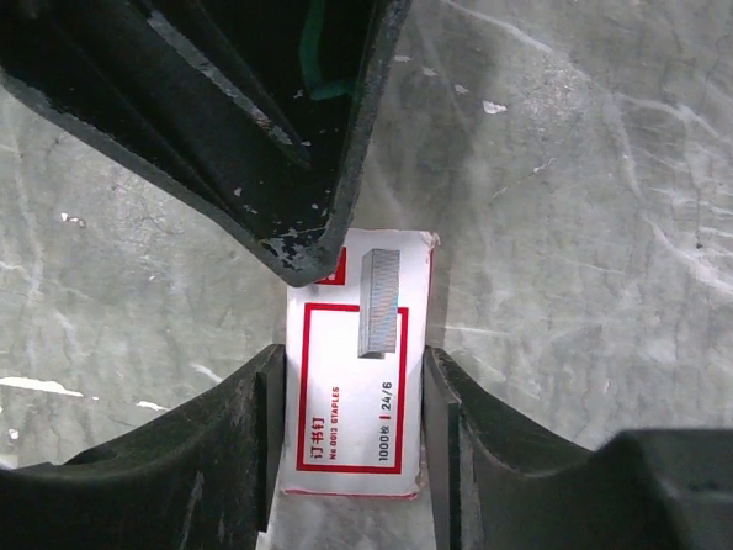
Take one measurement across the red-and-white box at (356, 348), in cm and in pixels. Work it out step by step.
Actual span ~ 6.9 cm
Edges: (345, 495), (365, 231)
Apparent span = sqrt((365 - 345)**2 + (495 - 231)**2) = 265 px
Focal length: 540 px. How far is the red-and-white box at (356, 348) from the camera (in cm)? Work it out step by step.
Depth = focal length * actual span / apparent span = 540 * 6.9 / 265 = 14.1 cm
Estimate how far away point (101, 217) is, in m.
0.153
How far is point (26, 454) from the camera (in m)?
0.152
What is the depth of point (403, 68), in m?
0.156
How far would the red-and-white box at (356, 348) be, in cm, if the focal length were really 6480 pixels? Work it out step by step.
Depth = focal length * actual span / apparent span = 6480 * 6.9 / 265 = 168.7 cm
